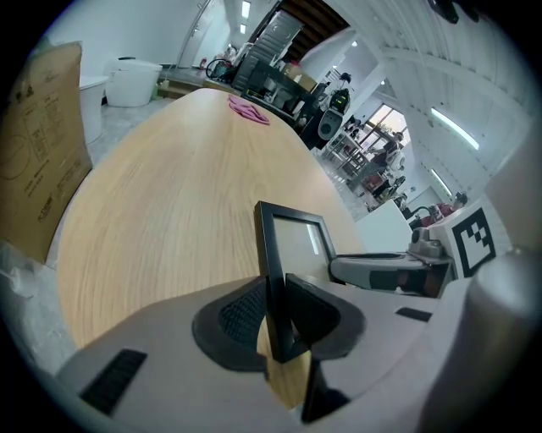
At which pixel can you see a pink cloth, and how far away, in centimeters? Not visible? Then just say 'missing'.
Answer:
(247, 110), 36.6 cm
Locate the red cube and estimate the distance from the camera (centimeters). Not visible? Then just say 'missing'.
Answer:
missing
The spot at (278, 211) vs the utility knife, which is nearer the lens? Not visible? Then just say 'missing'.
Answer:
missing
